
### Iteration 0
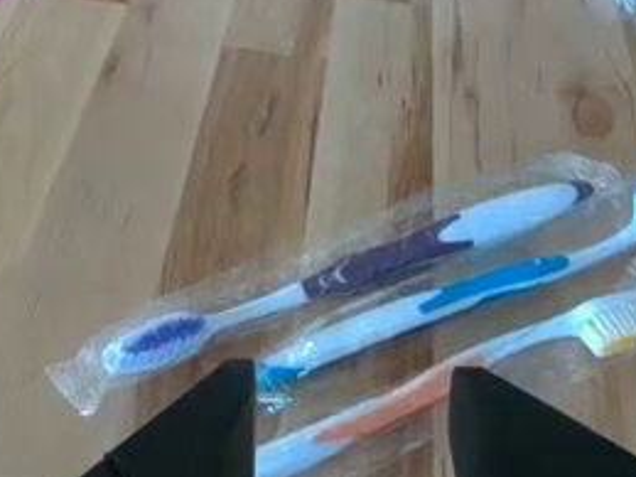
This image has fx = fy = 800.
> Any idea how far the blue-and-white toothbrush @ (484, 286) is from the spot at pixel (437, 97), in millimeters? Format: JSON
{"answer_mm": 100}
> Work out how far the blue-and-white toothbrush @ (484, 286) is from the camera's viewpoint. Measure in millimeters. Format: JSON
{"answer_mm": 257}
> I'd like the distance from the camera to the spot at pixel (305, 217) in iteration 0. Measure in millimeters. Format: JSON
{"answer_mm": 274}
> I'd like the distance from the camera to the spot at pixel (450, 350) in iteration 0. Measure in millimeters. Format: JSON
{"answer_mm": 244}

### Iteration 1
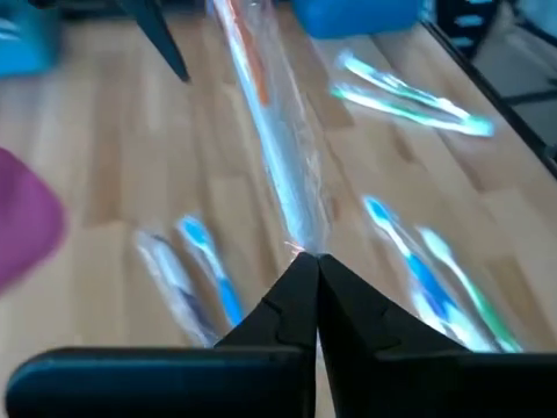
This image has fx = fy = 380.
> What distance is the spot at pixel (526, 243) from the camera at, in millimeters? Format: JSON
{"answer_mm": 347}
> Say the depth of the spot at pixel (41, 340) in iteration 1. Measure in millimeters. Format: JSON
{"answer_mm": 288}

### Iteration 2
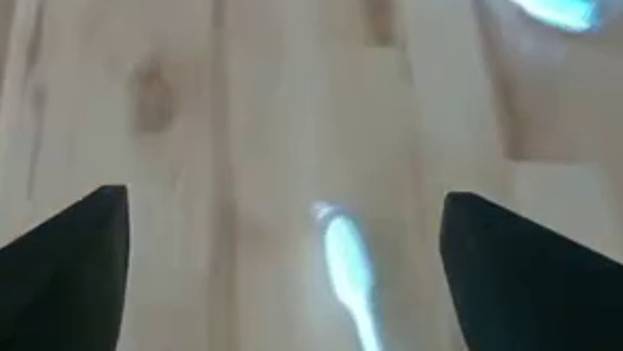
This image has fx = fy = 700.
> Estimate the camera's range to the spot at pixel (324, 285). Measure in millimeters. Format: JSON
{"answer_mm": 279}
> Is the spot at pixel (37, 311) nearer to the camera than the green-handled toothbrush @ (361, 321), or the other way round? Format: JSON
{"answer": "spot at pixel (37, 311)"}
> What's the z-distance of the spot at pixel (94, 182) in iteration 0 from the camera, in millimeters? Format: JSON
{"answer_mm": 273}
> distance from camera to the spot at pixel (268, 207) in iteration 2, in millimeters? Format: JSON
{"answer_mm": 287}
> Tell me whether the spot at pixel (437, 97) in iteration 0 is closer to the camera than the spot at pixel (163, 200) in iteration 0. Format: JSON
{"answer": false}
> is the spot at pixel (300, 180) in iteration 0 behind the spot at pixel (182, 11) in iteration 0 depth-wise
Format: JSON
{"answer": false}
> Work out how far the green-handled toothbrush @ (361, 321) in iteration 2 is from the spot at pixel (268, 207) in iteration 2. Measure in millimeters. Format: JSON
{"answer_mm": 57}
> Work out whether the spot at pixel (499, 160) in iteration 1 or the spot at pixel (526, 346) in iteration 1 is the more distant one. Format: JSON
{"answer": "spot at pixel (499, 160) in iteration 1"}
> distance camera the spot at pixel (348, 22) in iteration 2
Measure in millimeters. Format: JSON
{"answer_mm": 334}
